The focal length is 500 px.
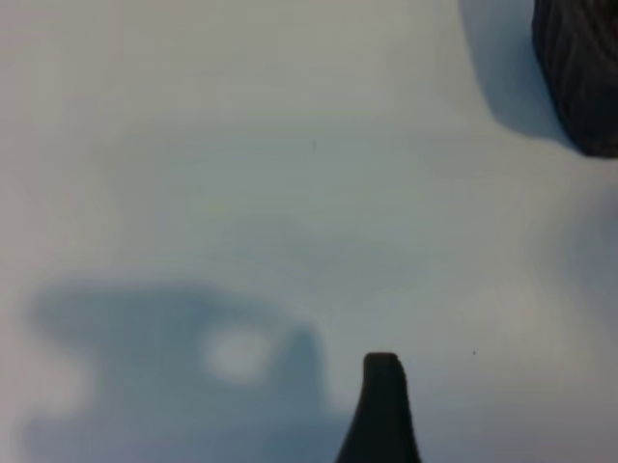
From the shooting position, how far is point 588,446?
21.2cm

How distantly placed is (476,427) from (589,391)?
0.06m

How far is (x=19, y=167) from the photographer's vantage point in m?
0.27

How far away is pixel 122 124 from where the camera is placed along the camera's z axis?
0.28m

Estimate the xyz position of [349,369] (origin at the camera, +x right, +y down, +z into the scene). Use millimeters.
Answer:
(15, 68, 224)

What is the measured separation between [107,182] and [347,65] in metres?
0.16

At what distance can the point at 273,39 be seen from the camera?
0.32 meters

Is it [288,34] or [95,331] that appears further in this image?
[288,34]

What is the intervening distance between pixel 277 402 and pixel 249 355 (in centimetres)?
2.4

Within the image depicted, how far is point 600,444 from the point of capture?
0.699 ft

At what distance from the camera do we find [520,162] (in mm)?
280

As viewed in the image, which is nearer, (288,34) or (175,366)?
(175,366)

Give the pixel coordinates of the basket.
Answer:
(583, 68)

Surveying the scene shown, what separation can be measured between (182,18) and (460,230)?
222 mm

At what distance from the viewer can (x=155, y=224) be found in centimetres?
25.6

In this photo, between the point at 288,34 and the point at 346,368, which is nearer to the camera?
the point at 346,368

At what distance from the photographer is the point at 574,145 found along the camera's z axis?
0.28m

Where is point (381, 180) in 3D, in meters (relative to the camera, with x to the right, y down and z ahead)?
(0.036, -0.021, 0.272)
